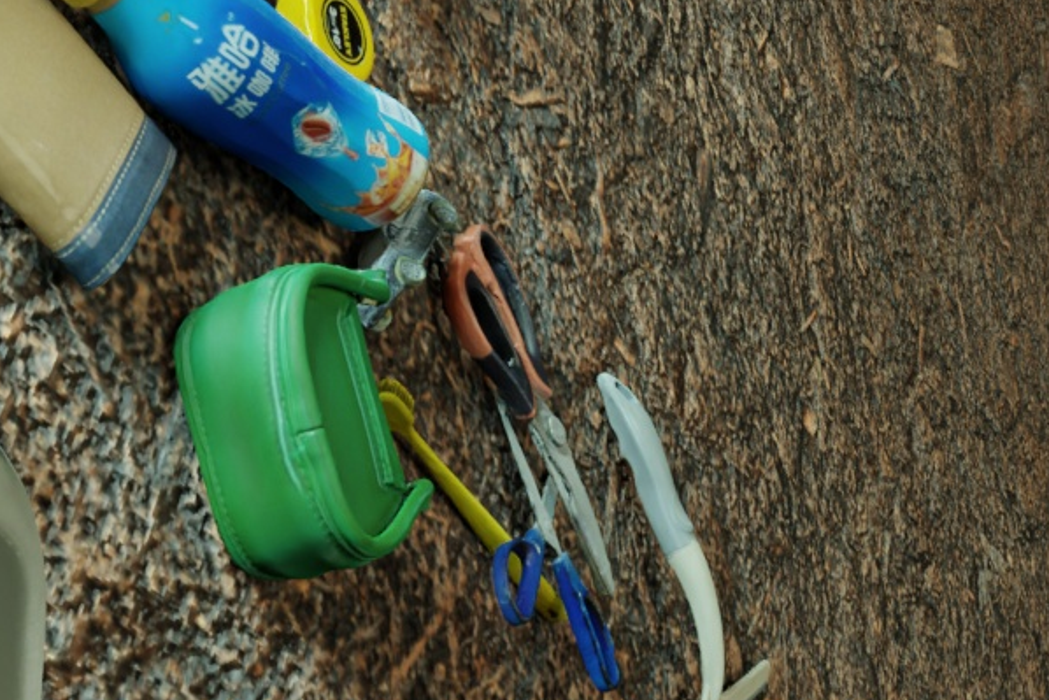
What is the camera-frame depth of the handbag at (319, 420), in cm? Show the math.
Edge pixels: (271, 270), (333, 570)
True size parallel to the image plane: about 13.2 cm
Apparent size = sqrt((333 - 271)^2 + (570 - 270)^2) = 306 px
Focal length: about 1610 px
Depth = focal length * true size / apparent size = 1610 * 13.2 / 306 = 69.5 cm
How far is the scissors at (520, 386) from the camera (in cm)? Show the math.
Edge pixels: (462, 230), (609, 595)
True size parallel to the image plane: about 21.2 cm
Apparent size = sqrt((609 - 462)^2 + (595 - 230)^2) = 393 px
Depth = focal length * true size / apparent size = 1610 * 21.2 / 393 = 86.8 cm
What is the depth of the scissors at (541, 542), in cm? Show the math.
Edge pixels: (560, 424), (592, 683)
True size parallel to the image plane: about 13.9 cm
Apparent size = sqrt((592 - 560)^2 + (683 - 424)^2) = 261 px
Depth = focal length * true size / apparent size = 1610 * 13.9 / 261 = 85.7 cm
